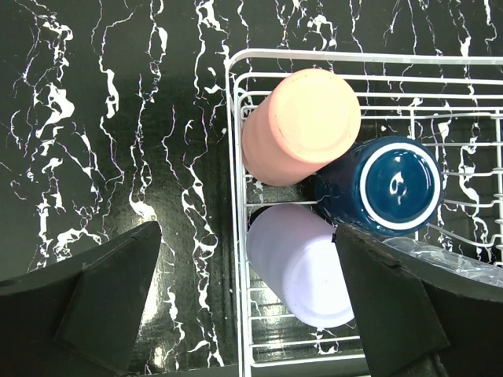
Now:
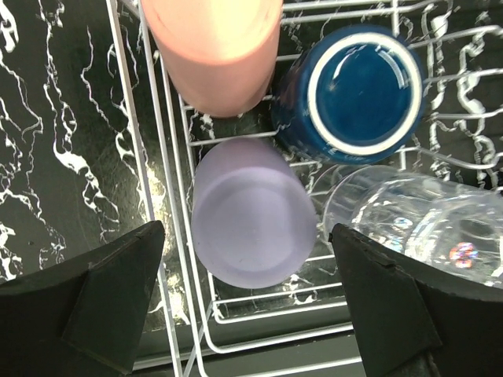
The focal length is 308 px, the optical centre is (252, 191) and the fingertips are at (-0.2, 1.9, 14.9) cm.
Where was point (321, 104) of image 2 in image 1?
[369, 189]
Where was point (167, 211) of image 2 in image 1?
[218, 259]
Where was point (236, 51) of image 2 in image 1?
[325, 156]
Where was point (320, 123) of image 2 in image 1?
[366, 203]
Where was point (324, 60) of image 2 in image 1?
[373, 158]
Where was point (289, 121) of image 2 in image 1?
[337, 196]
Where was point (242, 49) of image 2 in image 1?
[330, 156]
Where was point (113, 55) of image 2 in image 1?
[191, 128]
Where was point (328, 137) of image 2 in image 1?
[372, 214]
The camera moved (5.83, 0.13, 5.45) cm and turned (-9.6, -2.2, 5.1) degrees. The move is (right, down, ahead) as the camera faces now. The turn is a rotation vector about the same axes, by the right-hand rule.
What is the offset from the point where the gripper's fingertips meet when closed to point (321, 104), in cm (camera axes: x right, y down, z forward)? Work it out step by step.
In image 1: (369, 189)
Lens distortion: small
Without the rotation = (369, 189) rotated by (9.6, 2.2, -5.1) degrees = (382, 125)
Parallax in x = 382 - 321 = 61 px
Pixels from centre = 382 - 252 = 130 px
Depth = (focal length * move right - pixels from centre * move ahead) / parallax = (308 * 5.83 - 130 * 5.45) / 61 = (1795.64 - 708.5) / 61 = 1087.14 / 61 = 17.8 cm
Right of the camera = (x - centre x) * depth / focal length = (321 - 252) * 17.8 / 308 = 4.0 cm
Down from the camera = (y - centre y) * depth / focal length = (104 - 191) * 17.8 / 308 = -5.0 cm
Offset = (right, down, depth) - fingertips = (4.0, -5.0, 17.8) - (-0.2, 1.9, 14.9) = (4.2, -6.9, 2.9) cm
Between the fingers? no
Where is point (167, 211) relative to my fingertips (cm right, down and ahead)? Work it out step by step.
In image 1: (218, 259)
Lens distortion: small
Without the rotation = (218, 259) rotated by (9.6, 2.2, -5.1) degrees = (234, 208)
Parallax in x = 234 - 167 = 67 px
Pixels from centre = 234 - 252 = -18 px
Depth = (focal length * move right - pixels from centre * move ahead) / parallax = (308 * 5.83 - (-18) * 5.45) / 67 = (1795.64 - (-98.1)) / 67 = 1893.74 / 67 = 28.3 cm
Right of the camera = (x - centre x) * depth / focal length = (167 - 252) * 28.3 / 308 = -7.8 cm
Down from the camera = (y - centre y) * depth / focal length = (211 - 191) * 28.3 / 308 = 1.8 cm
Offset = (right, down, depth) - fingertips = (-7.8, 1.8, 28.3) - (-0.2, 1.9, 14.9) = (-7.6, -0.1, 13.4) cm
Between the fingers? no
